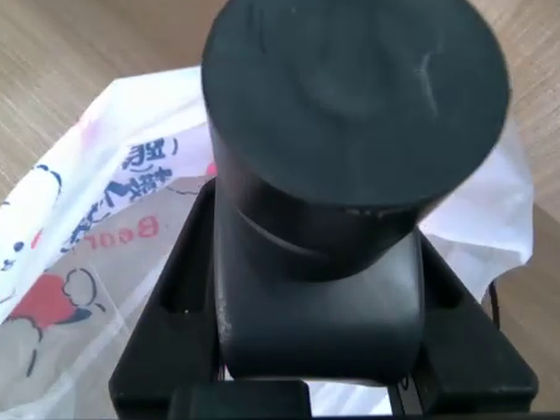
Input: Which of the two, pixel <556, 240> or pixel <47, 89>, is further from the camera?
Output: Pixel <556, 240>
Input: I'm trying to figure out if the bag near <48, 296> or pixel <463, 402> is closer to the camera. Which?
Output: Pixel <463, 402>
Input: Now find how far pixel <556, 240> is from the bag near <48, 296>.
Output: 16.8 inches
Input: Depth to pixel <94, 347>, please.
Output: 10.2 inches
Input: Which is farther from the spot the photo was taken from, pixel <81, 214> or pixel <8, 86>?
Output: Pixel <8, 86>
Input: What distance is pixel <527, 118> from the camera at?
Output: 12.0 inches
